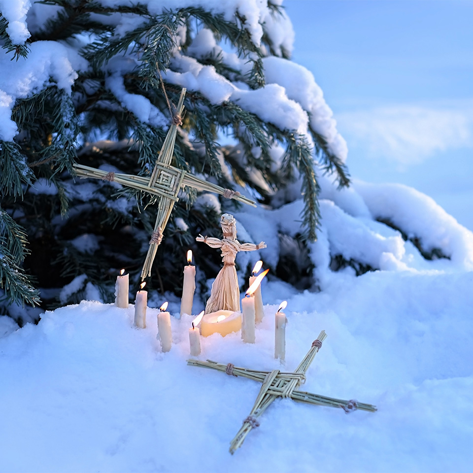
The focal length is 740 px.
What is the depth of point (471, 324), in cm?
123.0
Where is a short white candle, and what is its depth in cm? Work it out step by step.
Pixel: (250, 311)
Edges: (245, 342), (263, 271)
Size in pixels = √((263 - 245)² + (342 - 271)²) = 73 px
Actual size ≈ 11.0 cm
Depth = focal length × actual size / size in pixels = 740 × 11.0 / 73 = 111.5 cm
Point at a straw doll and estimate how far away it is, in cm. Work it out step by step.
Pixel: (228, 272)
Edges: (223, 309), (231, 215)
Size in pixels = √((231 - 223)² + (309 - 215)²) = 94 px
Actual size ≈ 15.0 cm
Depth = focal length × actual size / size in pixels = 740 × 15.0 / 94 = 118.1 cm
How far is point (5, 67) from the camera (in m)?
1.22
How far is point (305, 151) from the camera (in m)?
1.47
